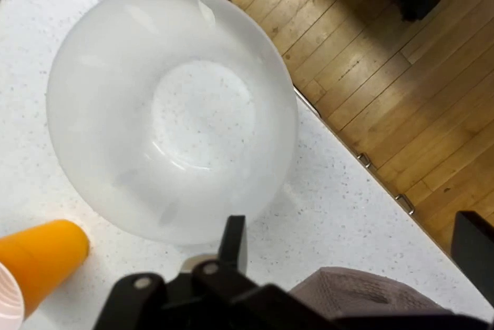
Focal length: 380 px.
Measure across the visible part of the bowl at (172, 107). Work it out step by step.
Real size ≈ 20.0 cm
Edges: (48, 122), (297, 122)
Apparent size = 297 − 48 = 249 px
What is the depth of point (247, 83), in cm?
36.4
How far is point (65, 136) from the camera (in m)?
0.317
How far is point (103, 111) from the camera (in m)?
0.346
